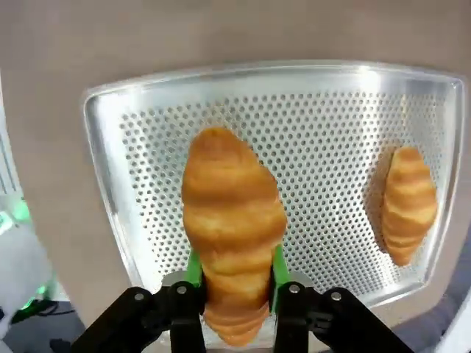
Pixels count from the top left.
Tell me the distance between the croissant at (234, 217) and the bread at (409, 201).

Just about 20.5 centimetres.

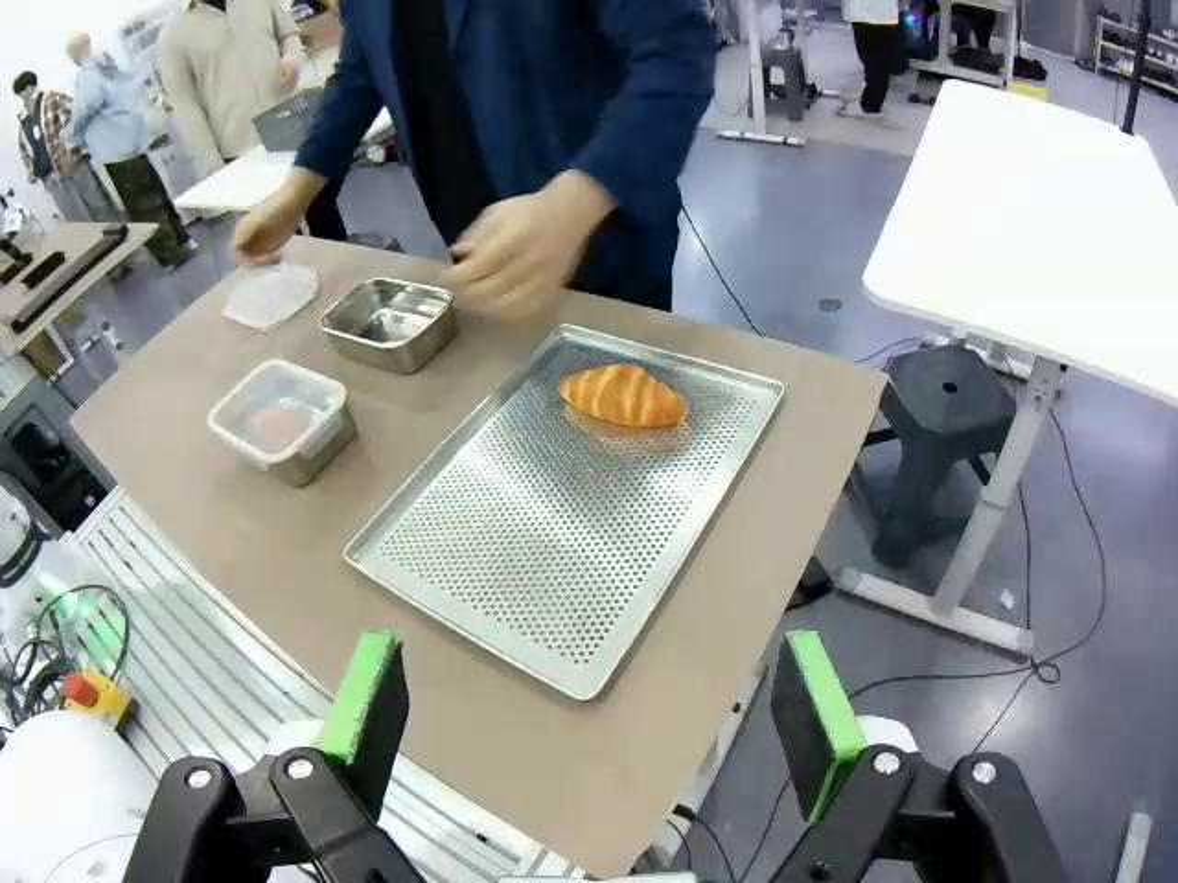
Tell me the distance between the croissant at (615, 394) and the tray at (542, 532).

Just about 16.5 centimetres.

